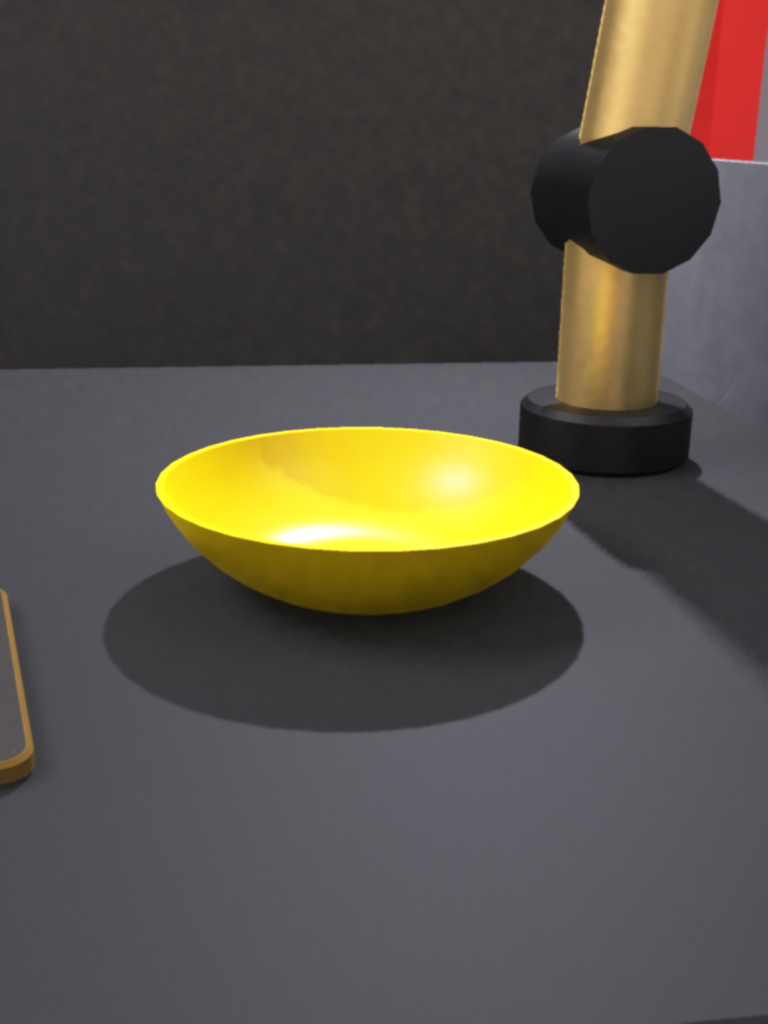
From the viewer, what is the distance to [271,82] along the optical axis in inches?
36.49

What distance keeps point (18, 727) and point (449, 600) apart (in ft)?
0.555

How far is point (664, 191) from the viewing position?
0.615m

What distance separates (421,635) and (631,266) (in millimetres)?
275

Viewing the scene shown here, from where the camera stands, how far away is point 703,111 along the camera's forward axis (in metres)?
2.945

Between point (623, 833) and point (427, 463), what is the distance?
269 millimetres

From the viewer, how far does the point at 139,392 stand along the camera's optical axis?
33.36 inches

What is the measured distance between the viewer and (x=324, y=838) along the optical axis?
0.322 meters

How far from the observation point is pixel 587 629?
18.05 inches

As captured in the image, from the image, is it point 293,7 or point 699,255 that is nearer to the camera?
point 699,255

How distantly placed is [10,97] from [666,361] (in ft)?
1.809

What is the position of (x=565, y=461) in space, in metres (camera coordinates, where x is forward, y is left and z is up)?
(0.659, -0.103, 0.029)

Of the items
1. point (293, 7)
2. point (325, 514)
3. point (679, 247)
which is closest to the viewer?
point (325, 514)

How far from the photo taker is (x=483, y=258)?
0.995 meters

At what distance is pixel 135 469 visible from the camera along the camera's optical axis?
660 mm

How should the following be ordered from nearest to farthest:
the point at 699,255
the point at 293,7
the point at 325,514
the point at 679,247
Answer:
the point at 325,514
the point at 679,247
the point at 699,255
the point at 293,7

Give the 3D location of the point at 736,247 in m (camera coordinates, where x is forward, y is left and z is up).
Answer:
(0.796, -0.240, 0.180)

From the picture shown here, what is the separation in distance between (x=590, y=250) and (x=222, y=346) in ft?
1.414

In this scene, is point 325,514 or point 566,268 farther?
point 566,268

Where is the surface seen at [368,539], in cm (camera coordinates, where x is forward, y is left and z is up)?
(54.2, 0.7, -1.3)

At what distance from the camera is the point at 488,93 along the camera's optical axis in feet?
3.128

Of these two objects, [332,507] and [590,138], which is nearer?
[332,507]

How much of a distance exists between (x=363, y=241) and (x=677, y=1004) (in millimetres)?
794
